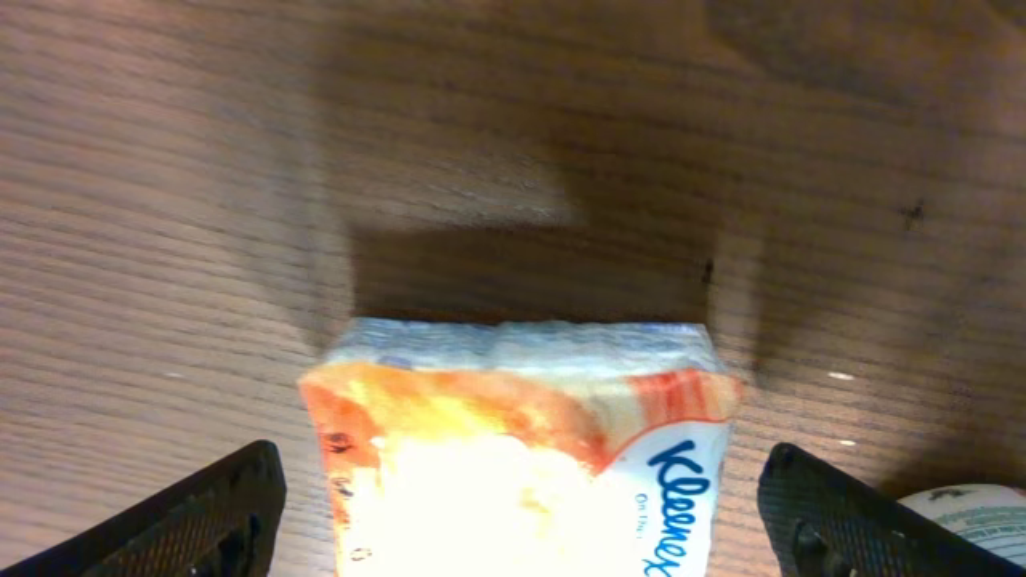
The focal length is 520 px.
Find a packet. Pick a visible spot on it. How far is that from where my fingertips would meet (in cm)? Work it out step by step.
Where the fingertips would meet: pixel (511, 473), depth ≈ 9.5 cm
Packet: pixel (525, 438), depth ≈ 8.5 cm
Forward = object depth - fingertip depth = 8.5 - 9.5 = -1.0 cm
Right of the fingertips ≈ 0.2 cm
Down from the fingertips ≈ -0.9 cm
Distance = √(forward² + right² + down²) = √((-1.0)² + 0.2² + (-0.9)²) = 1.4 cm
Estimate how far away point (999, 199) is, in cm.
9.3
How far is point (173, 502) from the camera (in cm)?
7.1
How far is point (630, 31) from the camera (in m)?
0.09
